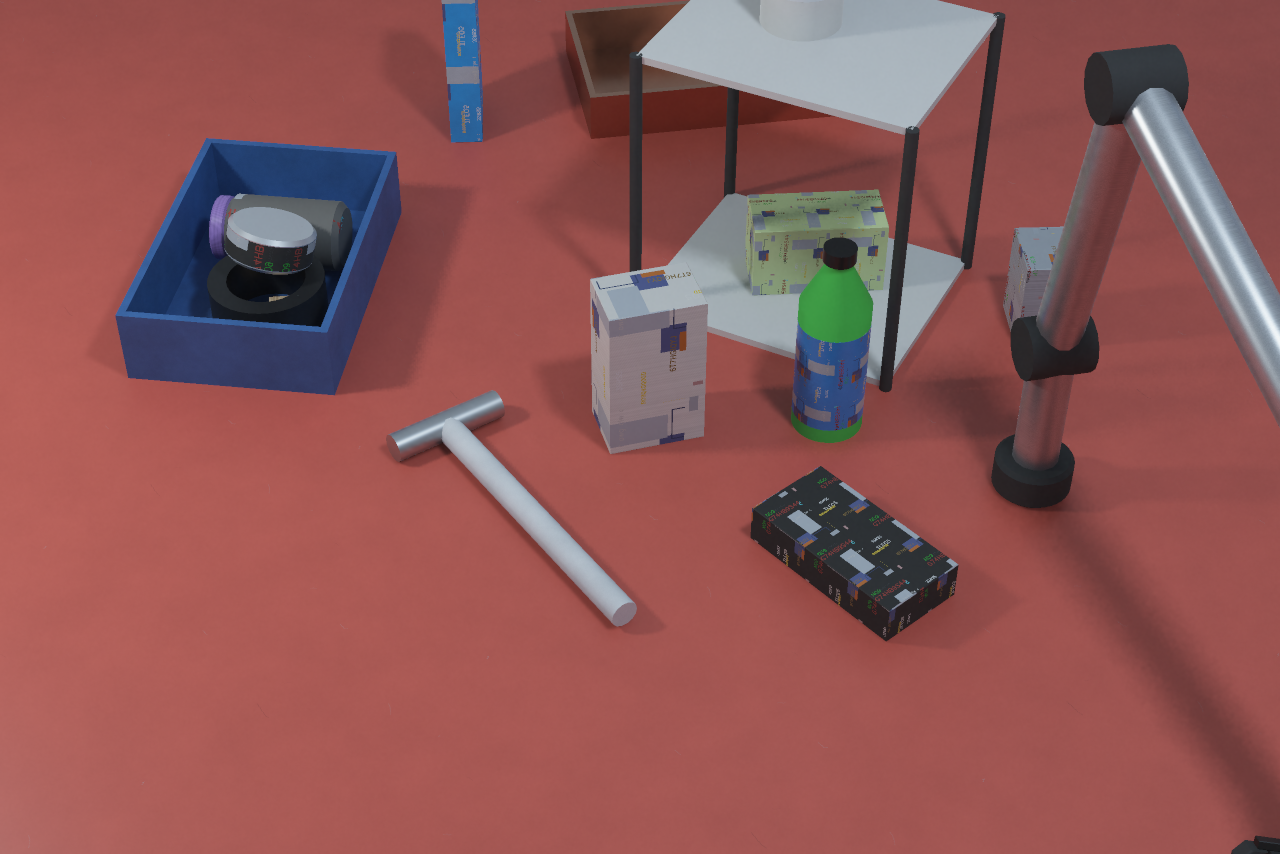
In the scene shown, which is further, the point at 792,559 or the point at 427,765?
the point at 792,559

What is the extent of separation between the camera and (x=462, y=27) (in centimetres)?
216.6

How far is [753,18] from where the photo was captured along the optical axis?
6.225ft

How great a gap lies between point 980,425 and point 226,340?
702 mm

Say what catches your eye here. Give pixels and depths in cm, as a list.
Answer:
- bottle [832,348]: 181.4 cm

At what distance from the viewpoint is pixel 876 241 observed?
200.8 centimetres

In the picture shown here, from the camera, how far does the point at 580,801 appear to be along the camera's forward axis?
1.57m

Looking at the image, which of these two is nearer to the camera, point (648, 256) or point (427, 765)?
point (427, 765)

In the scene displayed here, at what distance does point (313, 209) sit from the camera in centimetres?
203.8

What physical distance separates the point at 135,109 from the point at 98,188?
0.16m

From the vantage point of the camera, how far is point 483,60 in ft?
7.84

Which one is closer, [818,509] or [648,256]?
[818,509]

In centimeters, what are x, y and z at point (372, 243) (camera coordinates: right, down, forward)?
(-26.5, -18.1, 203.8)

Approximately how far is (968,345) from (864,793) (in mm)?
567

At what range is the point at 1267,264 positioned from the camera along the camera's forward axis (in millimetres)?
2095

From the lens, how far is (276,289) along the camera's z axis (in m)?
2.04

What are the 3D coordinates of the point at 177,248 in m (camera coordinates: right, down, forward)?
(-0.458, -0.177, 2.043)

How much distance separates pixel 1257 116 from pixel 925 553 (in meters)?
0.86
